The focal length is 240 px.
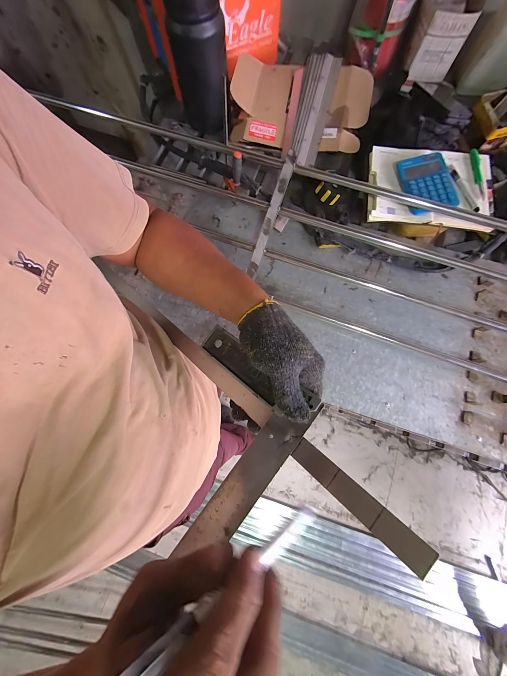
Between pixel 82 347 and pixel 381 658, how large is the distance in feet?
6.044

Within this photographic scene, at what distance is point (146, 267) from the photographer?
1.142ft

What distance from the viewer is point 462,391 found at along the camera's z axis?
1.751 ft

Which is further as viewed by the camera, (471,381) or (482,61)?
(482,61)

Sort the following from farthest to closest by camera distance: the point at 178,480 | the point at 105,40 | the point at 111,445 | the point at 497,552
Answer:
the point at 497,552 > the point at 105,40 > the point at 178,480 > the point at 111,445

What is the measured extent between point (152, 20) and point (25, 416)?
103.2 cm

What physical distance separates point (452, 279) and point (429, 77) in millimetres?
611

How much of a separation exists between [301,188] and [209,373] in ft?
2.018

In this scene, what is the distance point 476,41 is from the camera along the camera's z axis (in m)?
0.606

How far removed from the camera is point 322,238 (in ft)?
2.021

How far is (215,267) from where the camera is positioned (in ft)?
0.992

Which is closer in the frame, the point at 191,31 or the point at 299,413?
the point at 299,413

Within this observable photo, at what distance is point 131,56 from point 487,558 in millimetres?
2769

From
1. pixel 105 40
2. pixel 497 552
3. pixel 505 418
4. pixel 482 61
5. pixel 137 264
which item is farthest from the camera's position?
pixel 497 552

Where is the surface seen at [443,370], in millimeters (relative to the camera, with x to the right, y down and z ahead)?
(430, 74, 540)

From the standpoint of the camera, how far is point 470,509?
1.207m

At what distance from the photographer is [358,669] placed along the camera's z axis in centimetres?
107.9

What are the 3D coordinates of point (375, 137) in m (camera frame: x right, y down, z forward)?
(0.343, -0.567, 0.673)

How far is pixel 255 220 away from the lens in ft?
2.110

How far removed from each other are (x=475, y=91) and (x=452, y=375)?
85.6 centimetres

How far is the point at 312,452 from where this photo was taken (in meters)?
0.257

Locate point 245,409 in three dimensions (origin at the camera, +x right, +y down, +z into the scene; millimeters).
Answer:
(-10, 91, 302)

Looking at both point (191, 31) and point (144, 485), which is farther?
point (191, 31)
